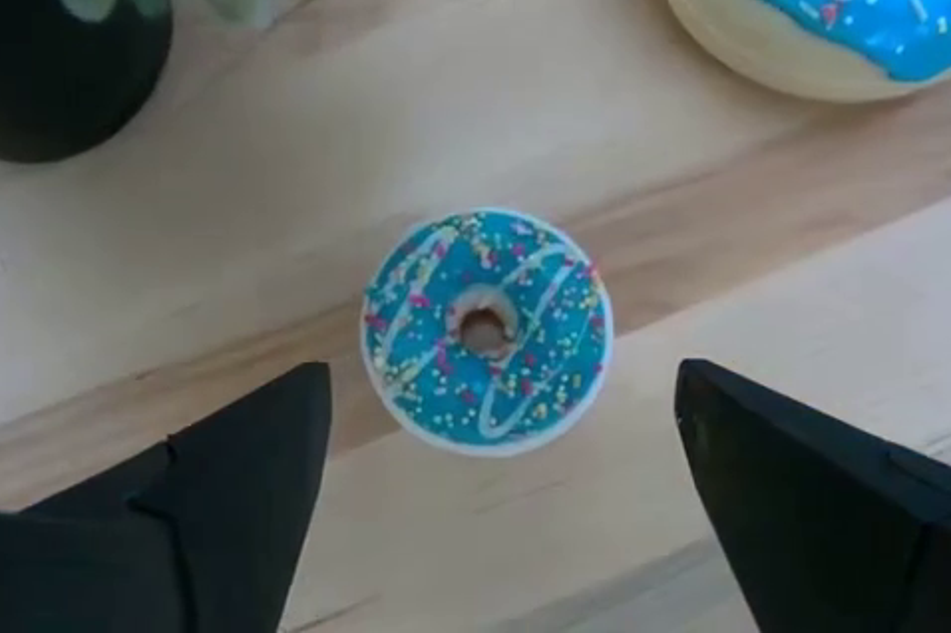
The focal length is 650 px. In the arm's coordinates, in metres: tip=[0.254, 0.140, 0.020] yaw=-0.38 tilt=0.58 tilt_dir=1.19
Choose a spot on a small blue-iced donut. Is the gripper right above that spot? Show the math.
Small blue-iced donut: pixel (486, 331)
Going straight down, the gripper lands at: (501, 401)
Gap right in the picture ~ -0.002 m
Gap up in the picture ~ 0.014 m
Picture right, in the arm's axes = (cos(yaw), sin(yaw)) = (cos(-0.38), sin(-0.38)) = (0.929, -0.371)
Picture up, in the arm's axes = (-sin(yaw), cos(yaw)) = (0.371, 0.929)
Move = gap right * picture right + gap up * picture up = -0.002 * (0.929, -0.371) + 0.014 * (0.371, 0.929) = (0.003, 0.014) m
Target = tip + move = (0.254, 0.140) + (0.003, 0.014) = (0.257, 0.154) m
Length of the move = sqrt(0.003**2 + 0.014**2) = 0.014 m
Lined up (within 0.02 m)? 0.014 < 0.02, so yes
